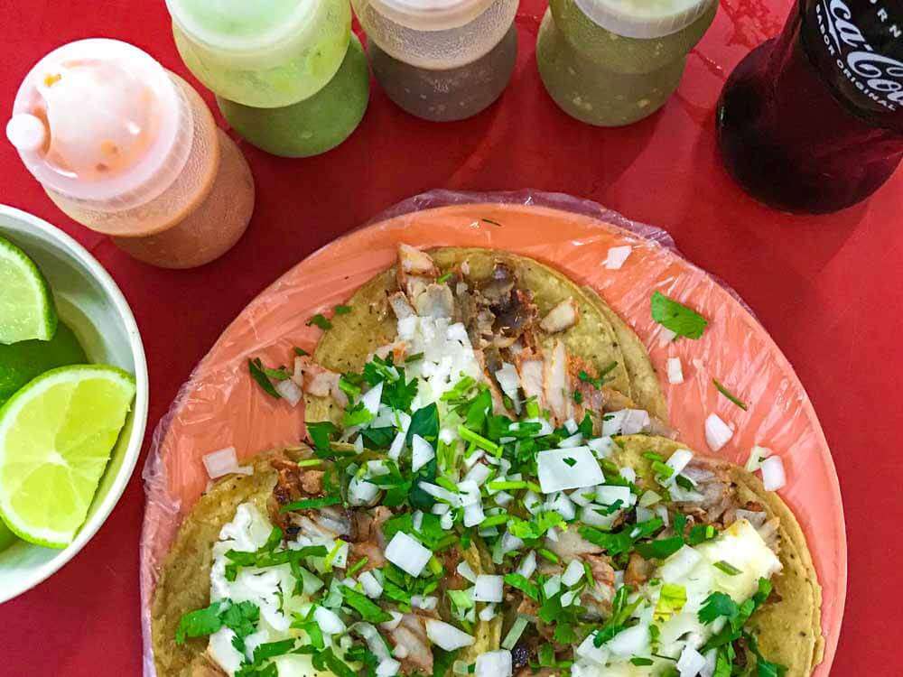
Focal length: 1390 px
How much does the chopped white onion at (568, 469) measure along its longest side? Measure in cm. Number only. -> 2.0
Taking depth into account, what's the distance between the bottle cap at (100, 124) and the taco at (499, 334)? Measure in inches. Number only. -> 5.7
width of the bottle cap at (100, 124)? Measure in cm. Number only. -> 5.1
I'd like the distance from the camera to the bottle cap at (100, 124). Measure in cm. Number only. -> 38.9
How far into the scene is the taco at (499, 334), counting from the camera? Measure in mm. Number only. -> 457
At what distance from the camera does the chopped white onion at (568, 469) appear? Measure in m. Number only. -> 0.432
